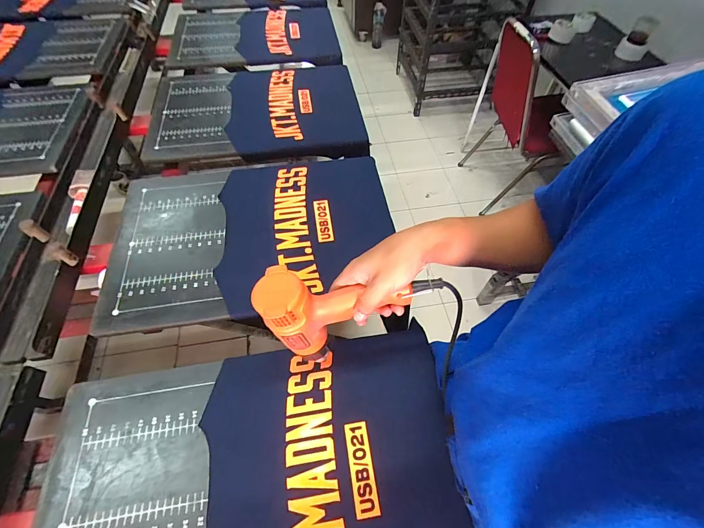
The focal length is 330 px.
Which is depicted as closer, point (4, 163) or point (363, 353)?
point (363, 353)

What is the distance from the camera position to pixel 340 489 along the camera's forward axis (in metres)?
0.470

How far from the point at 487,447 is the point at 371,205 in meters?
0.556

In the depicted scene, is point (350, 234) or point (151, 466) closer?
point (151, 466)

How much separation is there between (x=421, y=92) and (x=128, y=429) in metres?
2.702

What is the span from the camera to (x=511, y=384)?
0.981 ft

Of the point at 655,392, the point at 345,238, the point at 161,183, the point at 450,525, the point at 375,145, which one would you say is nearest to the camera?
the point at 655,392

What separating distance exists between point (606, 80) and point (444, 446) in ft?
3.173

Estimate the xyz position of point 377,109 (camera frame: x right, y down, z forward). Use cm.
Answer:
(20.7, -126.0, 268.1)

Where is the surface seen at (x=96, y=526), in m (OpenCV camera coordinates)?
(-0.345, 0.355, 0.443)

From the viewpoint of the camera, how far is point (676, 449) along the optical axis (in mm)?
189

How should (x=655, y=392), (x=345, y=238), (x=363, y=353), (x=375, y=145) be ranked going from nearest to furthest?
(x=655, y=392) → (x=363, y=353) → (x=345, y=238) → (x=375, y=145)

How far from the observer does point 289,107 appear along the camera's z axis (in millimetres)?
1015

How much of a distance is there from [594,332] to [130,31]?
1628mm

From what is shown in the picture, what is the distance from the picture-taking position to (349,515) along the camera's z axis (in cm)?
45.3

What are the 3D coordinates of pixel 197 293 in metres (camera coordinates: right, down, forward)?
(-0.303, 0.058, 0.642)

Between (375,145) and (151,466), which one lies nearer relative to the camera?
(151,466)

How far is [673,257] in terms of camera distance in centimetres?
20.0

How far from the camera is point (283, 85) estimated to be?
1094mm

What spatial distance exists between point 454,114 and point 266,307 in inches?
107.69

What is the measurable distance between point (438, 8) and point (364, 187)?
7.072ft

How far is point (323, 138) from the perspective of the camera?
3.115ft

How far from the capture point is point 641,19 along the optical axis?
4.529ft
